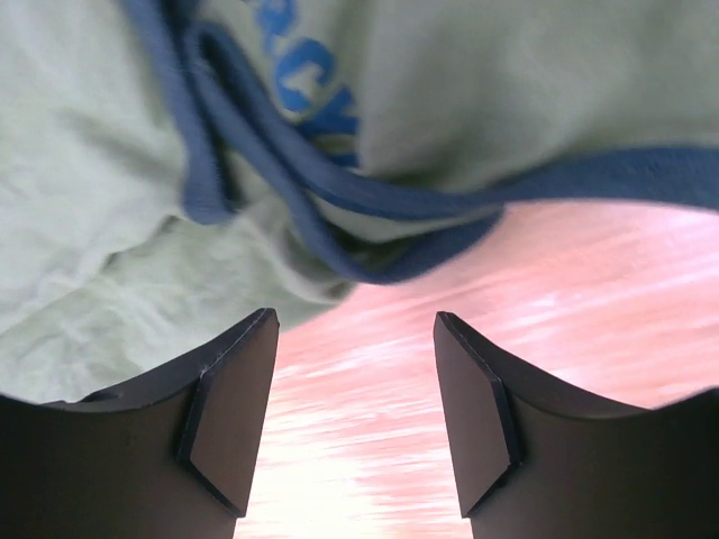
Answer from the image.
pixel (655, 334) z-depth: 16.3 cm.
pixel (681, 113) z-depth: 13.1 cm.
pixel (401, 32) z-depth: 13.7 cm.
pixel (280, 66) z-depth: 15.7 cm.
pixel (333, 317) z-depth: 20.8 cm.
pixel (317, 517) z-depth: 27.2 cm.
